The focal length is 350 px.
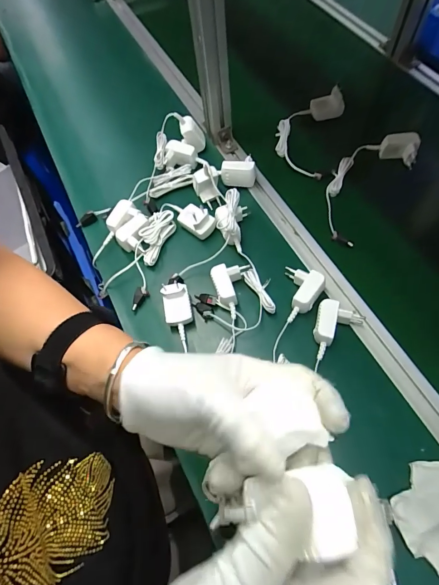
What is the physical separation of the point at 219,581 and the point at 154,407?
87mm

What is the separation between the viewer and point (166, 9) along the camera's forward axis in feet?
3.291

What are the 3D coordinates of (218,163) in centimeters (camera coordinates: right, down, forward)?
(-0.2, -23.3, 62.0)

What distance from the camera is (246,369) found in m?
0.225

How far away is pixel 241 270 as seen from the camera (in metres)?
0.532

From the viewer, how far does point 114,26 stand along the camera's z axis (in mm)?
983

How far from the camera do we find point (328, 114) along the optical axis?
0.700 meters

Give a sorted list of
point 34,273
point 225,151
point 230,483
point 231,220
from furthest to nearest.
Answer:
point 225,151, point 231,220, point 34,273, point 230,483

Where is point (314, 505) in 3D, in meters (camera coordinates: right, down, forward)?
(0.047, 0.104, 0.169)

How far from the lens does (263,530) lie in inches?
6.31

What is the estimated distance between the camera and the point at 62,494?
0.683 feet

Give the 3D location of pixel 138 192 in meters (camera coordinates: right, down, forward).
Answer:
(-0.149, -0.182, 0.632)

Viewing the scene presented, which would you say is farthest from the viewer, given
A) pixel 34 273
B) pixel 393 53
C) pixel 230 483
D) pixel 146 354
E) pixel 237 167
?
pixel 393 53

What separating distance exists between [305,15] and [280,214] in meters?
0.899

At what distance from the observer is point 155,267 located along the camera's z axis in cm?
57.9

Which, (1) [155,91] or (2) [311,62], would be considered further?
(2) [311,62]

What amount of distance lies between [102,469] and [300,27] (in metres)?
1.402

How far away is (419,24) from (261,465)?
93.2 centimetres

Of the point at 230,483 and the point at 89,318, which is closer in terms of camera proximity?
the point at 230,483

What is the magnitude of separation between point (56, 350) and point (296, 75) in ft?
5.023

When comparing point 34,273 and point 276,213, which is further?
point 276,213

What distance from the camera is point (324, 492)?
173 millimetres

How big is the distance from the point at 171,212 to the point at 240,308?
0.673 ft
